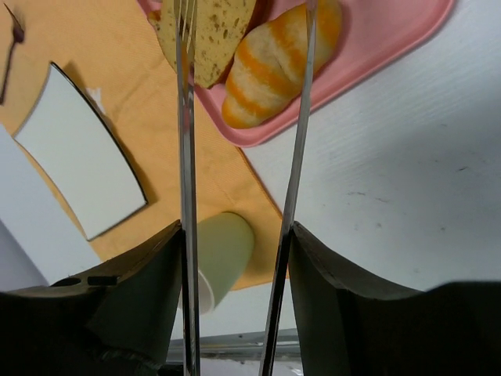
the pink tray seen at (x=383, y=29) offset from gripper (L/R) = right 4.0 in
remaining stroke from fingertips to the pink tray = 5.8 in
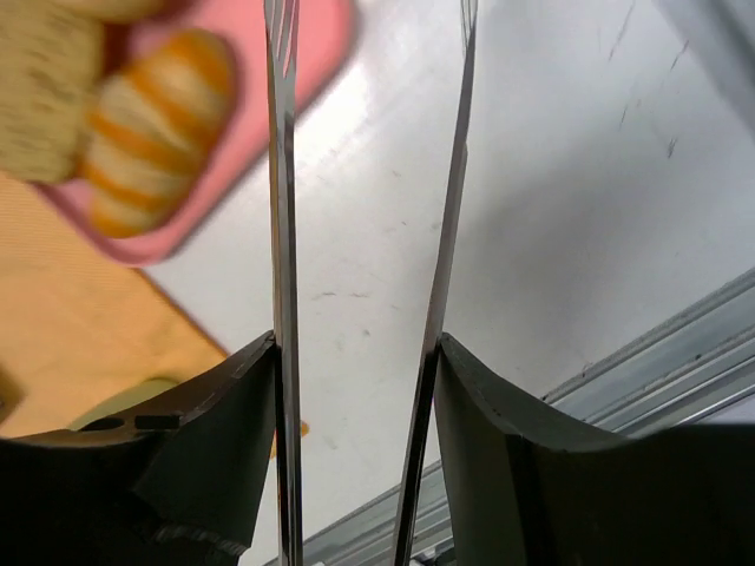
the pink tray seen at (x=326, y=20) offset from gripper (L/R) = left 0.9 in
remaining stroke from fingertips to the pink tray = 6.9 in
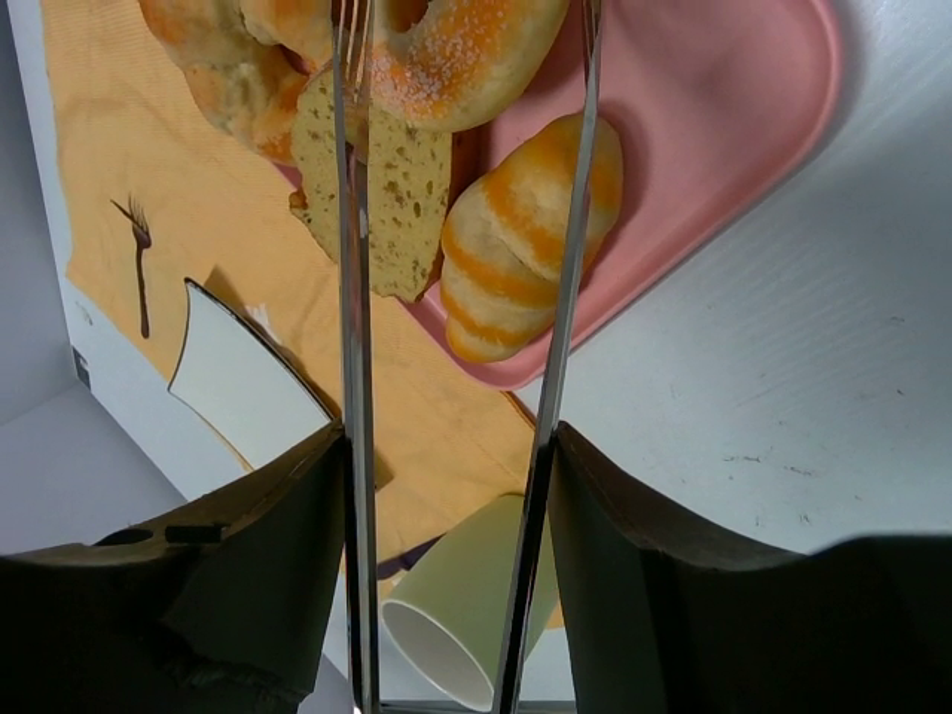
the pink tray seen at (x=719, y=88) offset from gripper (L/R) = right 3.3 in
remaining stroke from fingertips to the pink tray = 4.1 in
